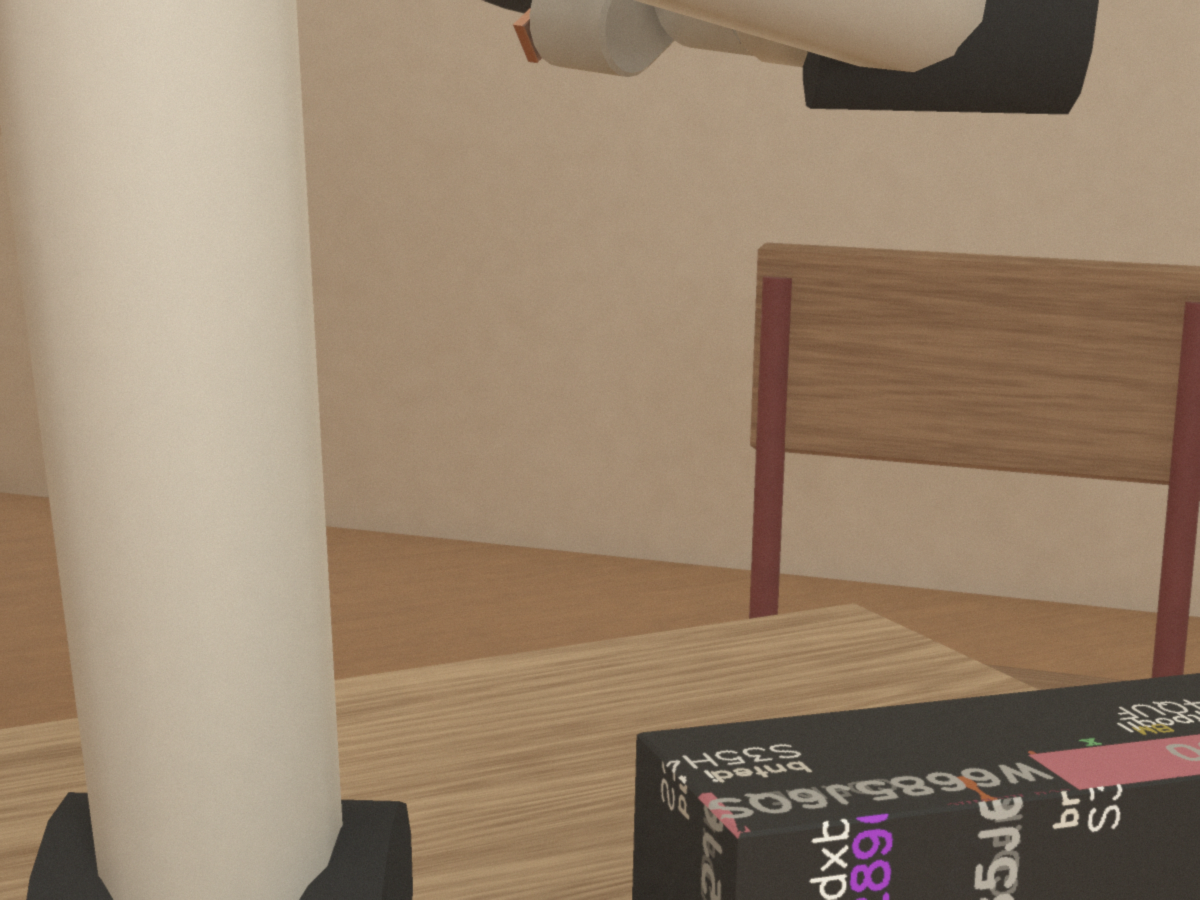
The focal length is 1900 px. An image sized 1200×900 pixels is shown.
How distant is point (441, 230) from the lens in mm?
3801

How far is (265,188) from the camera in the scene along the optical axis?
395 millimetres

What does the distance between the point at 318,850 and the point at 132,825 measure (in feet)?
0.156

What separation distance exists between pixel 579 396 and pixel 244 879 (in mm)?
3332

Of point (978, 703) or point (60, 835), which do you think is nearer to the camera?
point (978, 703)

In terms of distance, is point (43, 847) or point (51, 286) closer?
point (51, 286)

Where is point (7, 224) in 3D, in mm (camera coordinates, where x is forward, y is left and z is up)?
(4091, 1277, 486)

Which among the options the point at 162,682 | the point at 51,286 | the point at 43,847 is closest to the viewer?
the point at 51,286

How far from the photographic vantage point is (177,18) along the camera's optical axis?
367 mm

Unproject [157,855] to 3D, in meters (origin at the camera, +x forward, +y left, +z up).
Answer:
(0.457, 0.107, -0.098)

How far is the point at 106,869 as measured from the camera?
0.473 meters

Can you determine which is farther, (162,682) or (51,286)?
(162,682)

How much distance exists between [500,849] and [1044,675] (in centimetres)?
108.2

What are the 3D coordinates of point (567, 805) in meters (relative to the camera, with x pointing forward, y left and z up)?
(0.850, 0.015, -0.159)

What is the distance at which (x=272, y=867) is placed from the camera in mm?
465

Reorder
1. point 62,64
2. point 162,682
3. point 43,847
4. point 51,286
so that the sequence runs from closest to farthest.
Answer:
point 62,64 → point 51,286 → point 162,682 → point 43,847

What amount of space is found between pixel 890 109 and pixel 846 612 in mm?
532

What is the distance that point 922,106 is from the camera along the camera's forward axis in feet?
2.142

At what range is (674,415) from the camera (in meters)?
3.737

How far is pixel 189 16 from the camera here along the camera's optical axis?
0.368 metres

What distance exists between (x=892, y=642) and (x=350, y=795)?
365mm

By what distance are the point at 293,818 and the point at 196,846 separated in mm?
24

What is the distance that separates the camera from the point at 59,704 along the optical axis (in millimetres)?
2945
